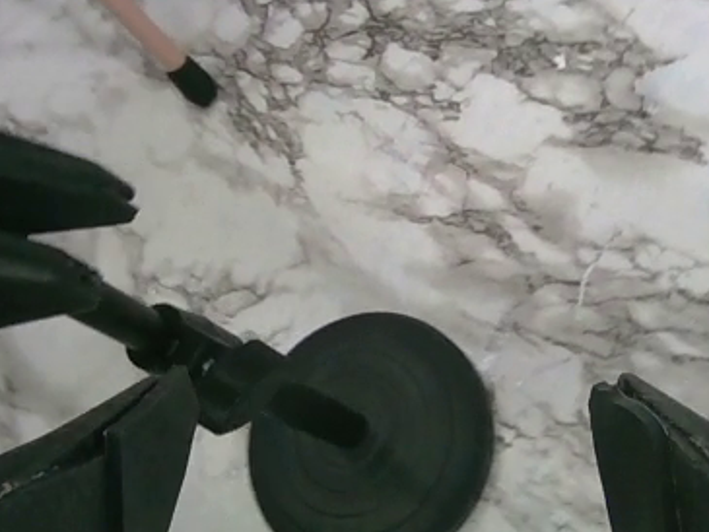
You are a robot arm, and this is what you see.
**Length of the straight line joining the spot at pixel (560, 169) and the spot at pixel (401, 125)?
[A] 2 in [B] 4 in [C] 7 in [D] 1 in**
B

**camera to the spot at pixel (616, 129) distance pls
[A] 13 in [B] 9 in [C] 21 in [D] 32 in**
A

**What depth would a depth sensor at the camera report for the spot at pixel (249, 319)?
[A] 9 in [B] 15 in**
B

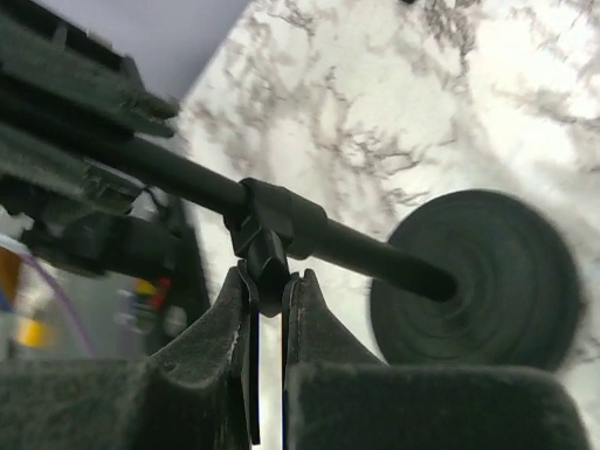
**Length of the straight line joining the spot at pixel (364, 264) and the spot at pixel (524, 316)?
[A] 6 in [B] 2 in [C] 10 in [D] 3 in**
D

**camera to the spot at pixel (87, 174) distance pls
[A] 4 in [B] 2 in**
A

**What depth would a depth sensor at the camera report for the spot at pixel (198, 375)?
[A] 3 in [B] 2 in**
A

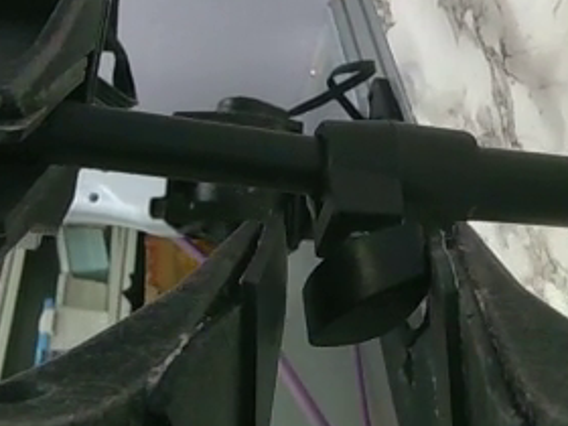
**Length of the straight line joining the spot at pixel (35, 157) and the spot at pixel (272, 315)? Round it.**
2 in

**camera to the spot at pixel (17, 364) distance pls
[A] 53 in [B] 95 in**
B

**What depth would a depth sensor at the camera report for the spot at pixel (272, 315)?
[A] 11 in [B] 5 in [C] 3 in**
B

